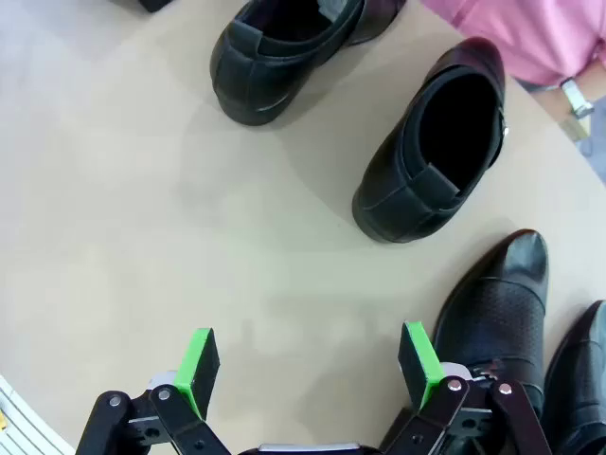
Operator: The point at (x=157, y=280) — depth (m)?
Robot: 0.246 m
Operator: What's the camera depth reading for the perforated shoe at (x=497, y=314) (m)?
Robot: 0.237 m
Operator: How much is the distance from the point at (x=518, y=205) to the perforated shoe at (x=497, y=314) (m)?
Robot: 0.133 m
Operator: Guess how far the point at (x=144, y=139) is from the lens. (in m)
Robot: 0.261 m
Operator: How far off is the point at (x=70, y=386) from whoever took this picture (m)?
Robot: 0.220 m
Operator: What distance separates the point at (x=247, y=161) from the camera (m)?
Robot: 0.271 m
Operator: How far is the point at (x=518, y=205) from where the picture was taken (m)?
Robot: 0.305 m
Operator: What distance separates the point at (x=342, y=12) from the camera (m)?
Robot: 0.203 m
